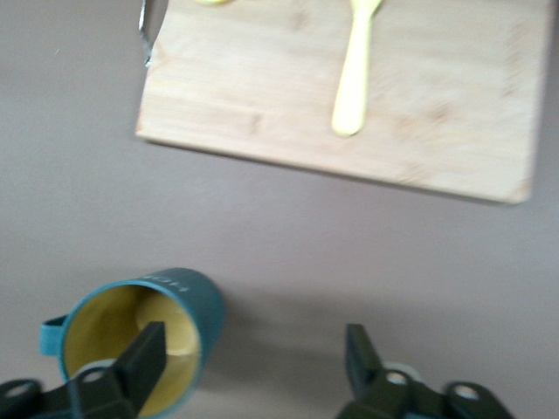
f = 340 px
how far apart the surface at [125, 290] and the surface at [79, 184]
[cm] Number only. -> 11.2
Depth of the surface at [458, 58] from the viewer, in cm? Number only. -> 28.9
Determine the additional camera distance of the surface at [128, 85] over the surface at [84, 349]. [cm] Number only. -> 8.5
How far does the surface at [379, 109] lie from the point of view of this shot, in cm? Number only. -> 28.6
